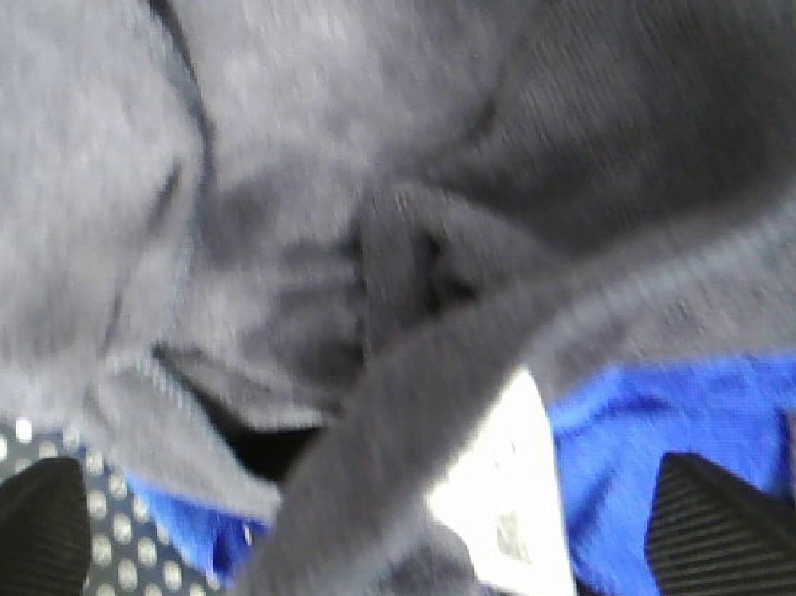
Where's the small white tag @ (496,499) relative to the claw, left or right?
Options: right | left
right
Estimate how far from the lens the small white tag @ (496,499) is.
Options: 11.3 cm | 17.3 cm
11.3 cm
